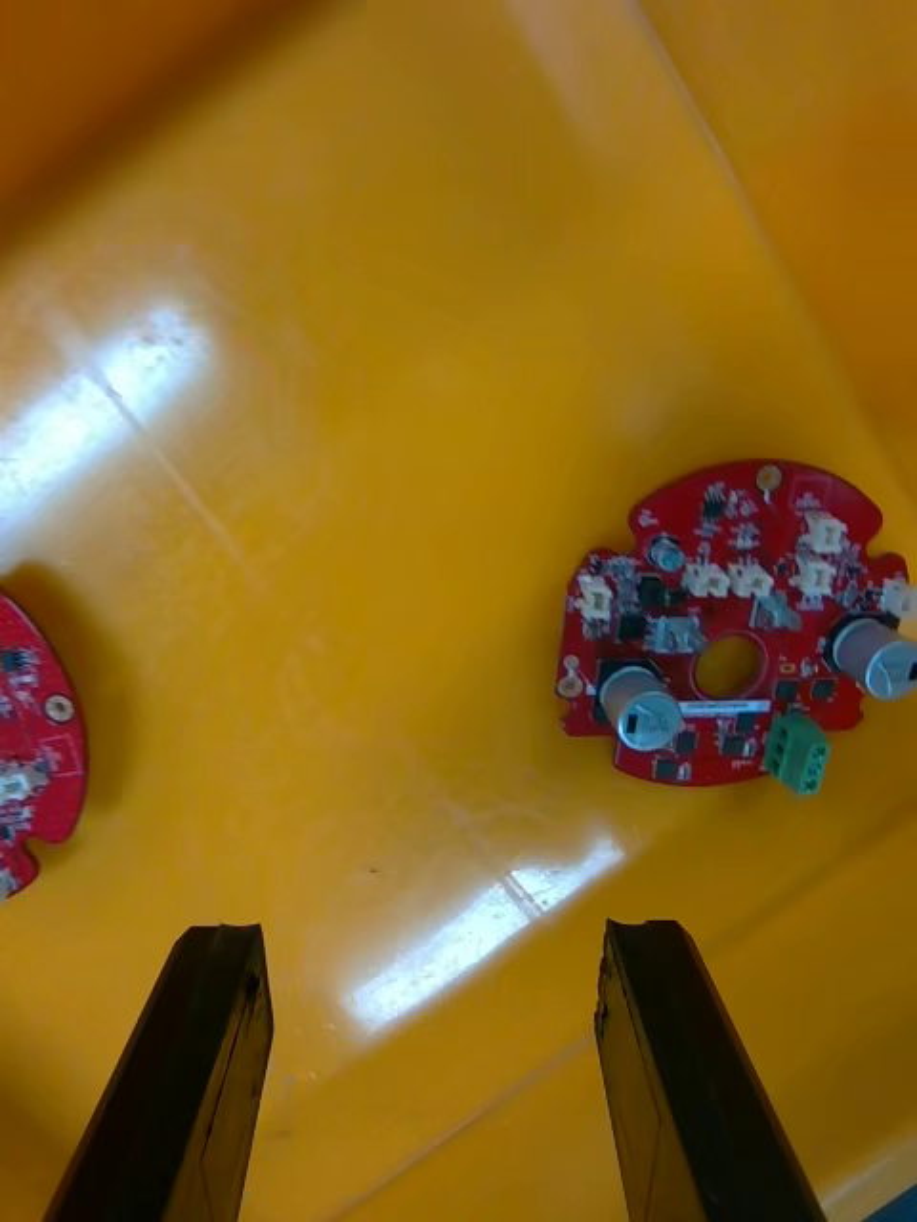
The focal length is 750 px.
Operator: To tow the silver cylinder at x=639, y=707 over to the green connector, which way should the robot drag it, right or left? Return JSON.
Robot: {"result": "right"}
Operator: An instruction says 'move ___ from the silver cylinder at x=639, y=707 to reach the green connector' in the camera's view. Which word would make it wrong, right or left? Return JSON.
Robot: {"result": "left"}
